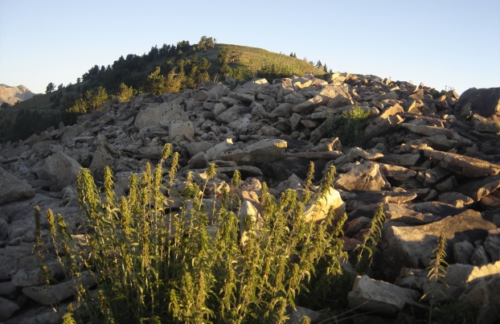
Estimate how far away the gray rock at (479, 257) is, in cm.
546.1
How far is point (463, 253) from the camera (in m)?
5.59
